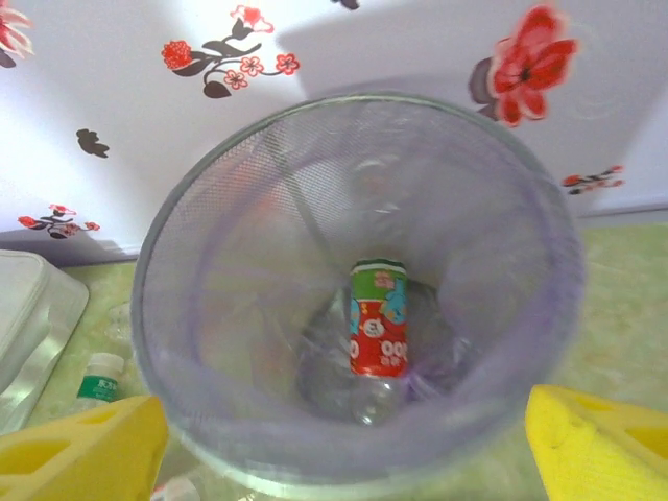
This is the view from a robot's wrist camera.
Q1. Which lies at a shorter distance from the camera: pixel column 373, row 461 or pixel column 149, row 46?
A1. pixel column 373, row 461

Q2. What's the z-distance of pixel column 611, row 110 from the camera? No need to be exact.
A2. 39 centimeters

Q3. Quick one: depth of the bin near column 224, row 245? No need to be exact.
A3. 31 centimeters

